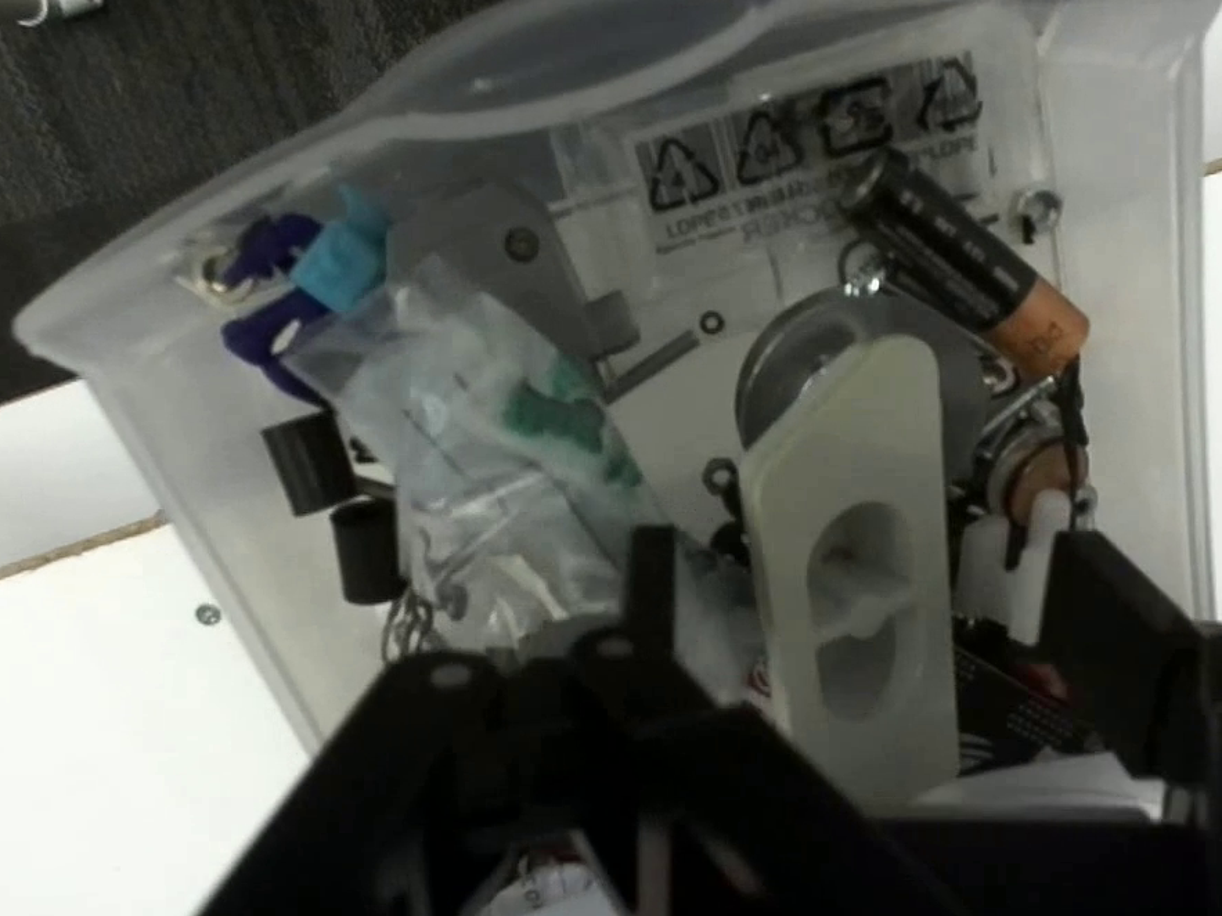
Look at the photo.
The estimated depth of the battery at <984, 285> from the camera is 16.9 centimeters.
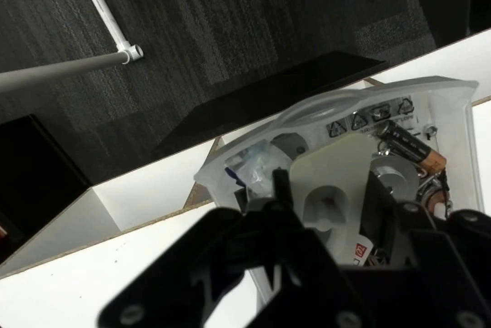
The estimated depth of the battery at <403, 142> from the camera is 21.4 centimeters.
